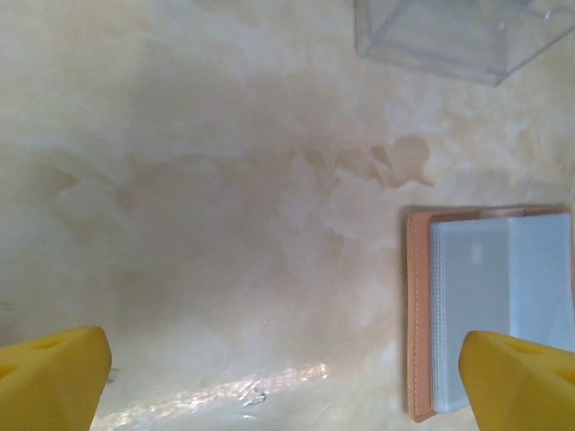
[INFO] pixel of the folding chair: not in this picture
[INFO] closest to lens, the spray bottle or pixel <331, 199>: no spray bottle in view
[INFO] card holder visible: yes
